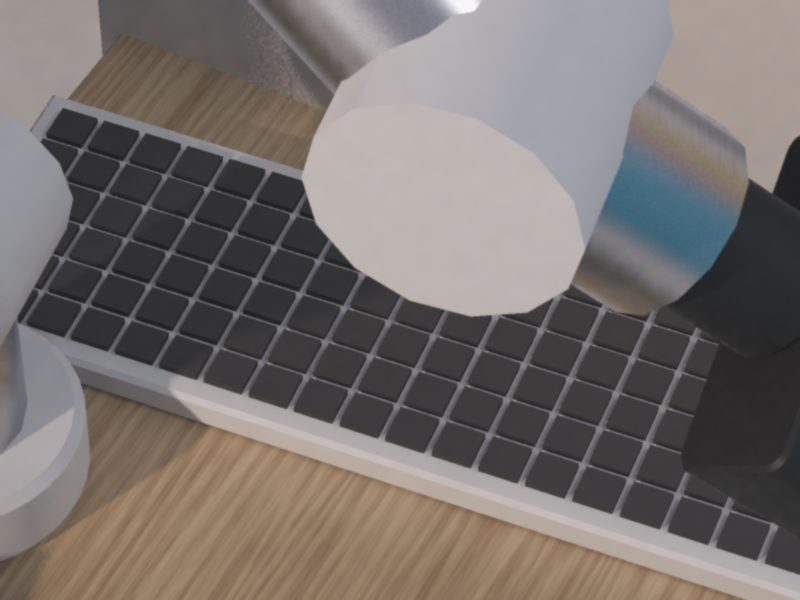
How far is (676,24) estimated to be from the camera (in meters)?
1.222

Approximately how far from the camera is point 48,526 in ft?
3.945

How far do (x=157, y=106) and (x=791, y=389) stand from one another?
50.4 cm

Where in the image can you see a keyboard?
(377, 372)

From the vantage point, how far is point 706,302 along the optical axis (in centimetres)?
91.0

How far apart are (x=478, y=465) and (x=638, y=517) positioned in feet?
0.214

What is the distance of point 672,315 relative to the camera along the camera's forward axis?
1.263 m

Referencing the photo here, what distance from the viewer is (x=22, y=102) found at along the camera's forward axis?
8.698 feet

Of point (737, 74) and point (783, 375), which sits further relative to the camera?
point (737, 74)

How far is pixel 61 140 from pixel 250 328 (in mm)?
131

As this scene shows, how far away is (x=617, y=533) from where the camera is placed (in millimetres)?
1197

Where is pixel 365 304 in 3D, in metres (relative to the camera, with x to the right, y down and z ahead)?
(-0.014, 0.002, 1.265)

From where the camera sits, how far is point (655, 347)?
1.252 m

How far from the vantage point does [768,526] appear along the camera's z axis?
3.923 ft

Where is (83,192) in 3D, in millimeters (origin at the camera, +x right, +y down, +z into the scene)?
(-129, -44, 1303)

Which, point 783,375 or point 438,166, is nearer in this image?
point 438,166

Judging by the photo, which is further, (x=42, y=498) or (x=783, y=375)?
(x=42, y=498)

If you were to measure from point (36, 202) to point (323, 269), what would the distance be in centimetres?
17.7
